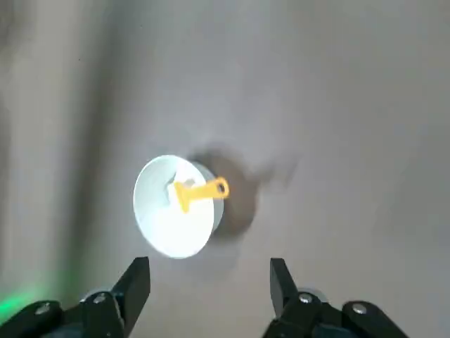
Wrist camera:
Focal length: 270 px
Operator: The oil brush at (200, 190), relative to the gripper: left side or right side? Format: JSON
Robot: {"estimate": "left"}
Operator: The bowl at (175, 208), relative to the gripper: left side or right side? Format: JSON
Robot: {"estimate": "left"}
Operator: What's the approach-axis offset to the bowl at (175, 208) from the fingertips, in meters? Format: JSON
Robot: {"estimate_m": 0.20}
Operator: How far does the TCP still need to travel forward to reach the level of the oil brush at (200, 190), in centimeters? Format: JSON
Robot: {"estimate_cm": 14}
